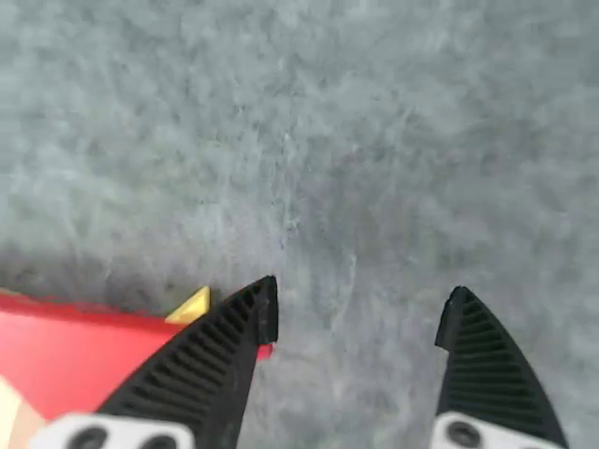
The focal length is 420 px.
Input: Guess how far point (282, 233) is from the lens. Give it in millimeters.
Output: approximately 137 mm
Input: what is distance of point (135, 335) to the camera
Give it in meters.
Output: approximately 0.13 m
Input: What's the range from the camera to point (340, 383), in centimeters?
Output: approximately 15 cm
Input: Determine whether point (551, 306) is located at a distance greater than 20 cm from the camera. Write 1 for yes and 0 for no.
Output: 0
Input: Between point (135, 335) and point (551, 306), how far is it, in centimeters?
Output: approximately 14 cm
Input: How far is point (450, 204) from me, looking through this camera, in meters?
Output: approximately 0.14 m
